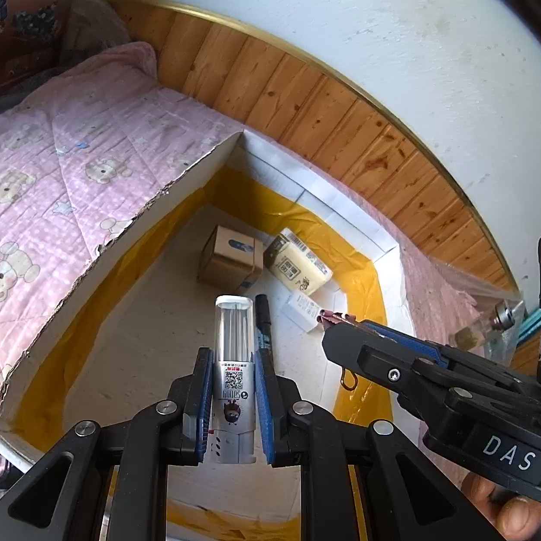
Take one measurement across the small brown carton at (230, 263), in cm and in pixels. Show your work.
True span ≈ 6.0 cm
Endpoints: (221, 289), (242, 233)
Span in pixels = √((242 - 221)² + (289 - 233)²) = 60 px
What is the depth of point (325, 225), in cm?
28.6
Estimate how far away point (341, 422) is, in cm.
7.4
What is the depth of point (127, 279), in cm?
17.2
